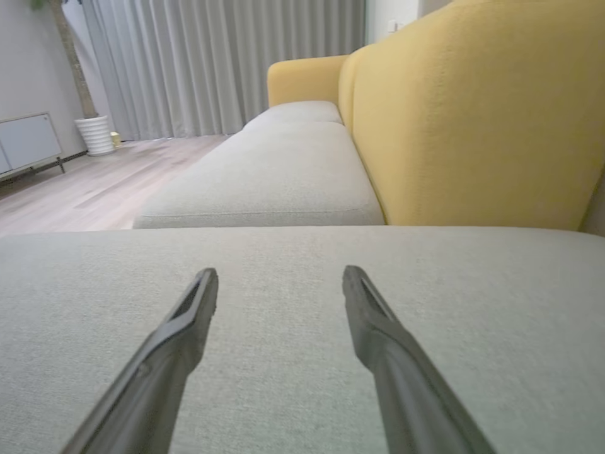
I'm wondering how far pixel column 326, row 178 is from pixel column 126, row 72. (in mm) approx 3978 mm
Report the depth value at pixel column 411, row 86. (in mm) About 553 mm from the camera.
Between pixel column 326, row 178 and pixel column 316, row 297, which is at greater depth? I'd go with pixel column 326, row 178.
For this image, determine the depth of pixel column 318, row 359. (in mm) About 233 mm from the camera.
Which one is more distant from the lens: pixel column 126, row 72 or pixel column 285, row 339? Pixel column 126, row 72, it's more distant.
